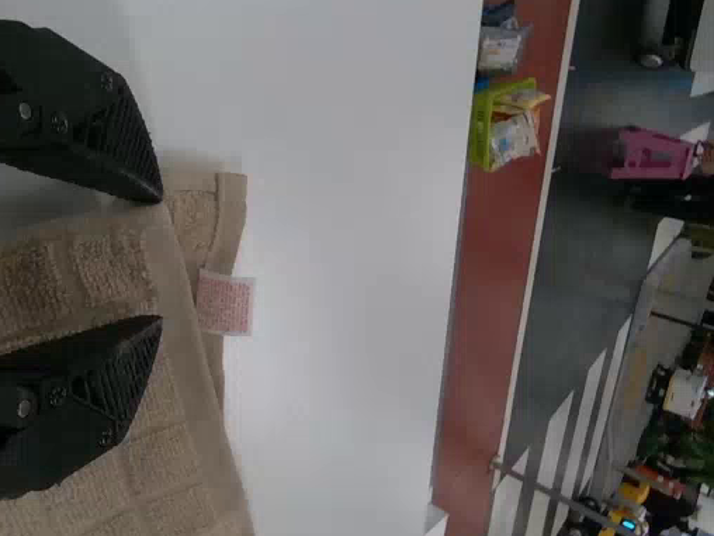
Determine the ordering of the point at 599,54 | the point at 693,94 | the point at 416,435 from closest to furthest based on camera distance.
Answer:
the point at 416,435
the point at 599,54
the point at 693,94

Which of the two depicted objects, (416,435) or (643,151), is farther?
(643,151)

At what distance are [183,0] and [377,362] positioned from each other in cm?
25.7

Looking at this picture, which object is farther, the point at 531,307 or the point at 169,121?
the point at 531,307

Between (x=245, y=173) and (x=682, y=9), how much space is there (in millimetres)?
4034

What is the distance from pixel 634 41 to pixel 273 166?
12.756ft

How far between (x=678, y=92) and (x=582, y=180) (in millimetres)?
2350

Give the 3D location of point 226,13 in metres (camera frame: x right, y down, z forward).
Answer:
(-0.052, -0.102, 0.219)

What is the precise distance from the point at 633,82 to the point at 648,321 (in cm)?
399.9

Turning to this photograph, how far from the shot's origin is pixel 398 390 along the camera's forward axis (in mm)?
418

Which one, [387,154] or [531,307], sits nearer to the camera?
[387,154]

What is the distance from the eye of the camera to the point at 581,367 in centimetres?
471.4

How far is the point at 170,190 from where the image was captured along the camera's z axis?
0.221 metres

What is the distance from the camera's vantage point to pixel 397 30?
30.2cm

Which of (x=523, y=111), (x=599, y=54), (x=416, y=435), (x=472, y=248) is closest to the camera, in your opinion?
(x=416, y=435)

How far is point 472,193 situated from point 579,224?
1.636 m

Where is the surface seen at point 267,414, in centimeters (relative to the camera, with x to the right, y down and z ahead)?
(-5.0, 8.1, 30.9)

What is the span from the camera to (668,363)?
9058 millimetres

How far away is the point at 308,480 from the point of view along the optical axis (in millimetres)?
359

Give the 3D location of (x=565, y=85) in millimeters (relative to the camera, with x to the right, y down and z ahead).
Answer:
(1038, -910, 2724)

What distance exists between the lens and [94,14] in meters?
0.181

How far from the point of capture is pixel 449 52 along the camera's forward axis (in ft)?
1.138

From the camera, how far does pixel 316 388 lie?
1.107 feet
